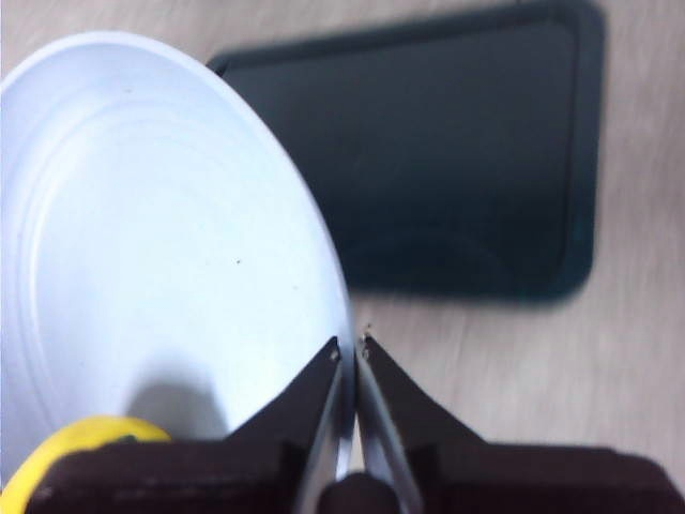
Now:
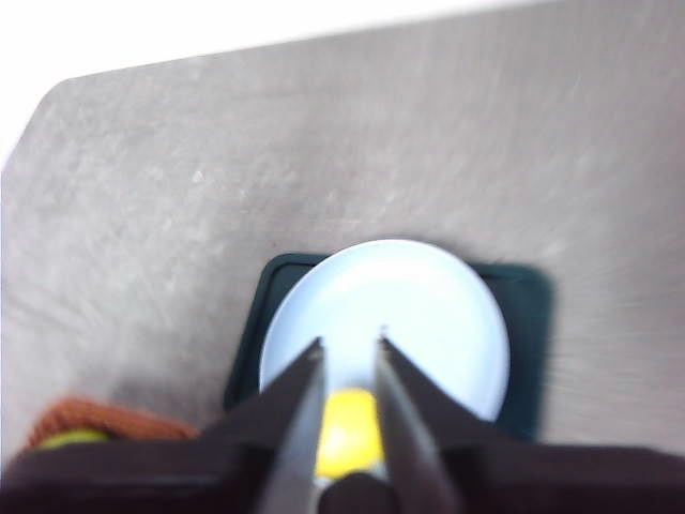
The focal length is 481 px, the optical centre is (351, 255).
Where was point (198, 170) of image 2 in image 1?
out of view
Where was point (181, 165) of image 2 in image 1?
out of view
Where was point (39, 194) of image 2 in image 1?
out of view
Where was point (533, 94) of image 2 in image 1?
out of view
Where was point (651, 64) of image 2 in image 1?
out of view
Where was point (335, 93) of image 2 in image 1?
out of view
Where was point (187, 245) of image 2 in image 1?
hidden
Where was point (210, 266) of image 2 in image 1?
hidden
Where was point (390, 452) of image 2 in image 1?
on the gripper
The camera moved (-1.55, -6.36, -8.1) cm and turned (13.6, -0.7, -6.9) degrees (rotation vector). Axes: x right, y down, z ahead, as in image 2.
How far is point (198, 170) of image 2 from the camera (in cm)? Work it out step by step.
Match in image 1: out of view, so can't triangulate
Estimated depth ≈ 56.8 cm
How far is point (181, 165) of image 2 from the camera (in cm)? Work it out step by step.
Match in image 1: out of view, so can't triangulate
Estimated depth ≈ 58.5 cm
